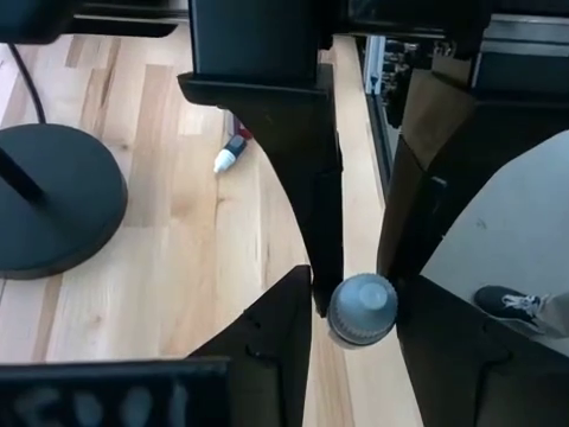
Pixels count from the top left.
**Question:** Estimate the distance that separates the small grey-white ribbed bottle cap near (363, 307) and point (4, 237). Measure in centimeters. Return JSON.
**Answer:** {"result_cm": 36}

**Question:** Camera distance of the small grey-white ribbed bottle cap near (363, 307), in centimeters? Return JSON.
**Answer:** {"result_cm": 9}

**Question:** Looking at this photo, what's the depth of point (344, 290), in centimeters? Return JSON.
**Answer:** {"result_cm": 9}

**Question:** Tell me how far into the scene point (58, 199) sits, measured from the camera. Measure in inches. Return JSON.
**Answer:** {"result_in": 14}

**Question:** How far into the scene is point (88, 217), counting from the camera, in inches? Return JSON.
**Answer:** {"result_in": 14}

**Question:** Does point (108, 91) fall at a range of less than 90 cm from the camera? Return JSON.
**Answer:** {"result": true}

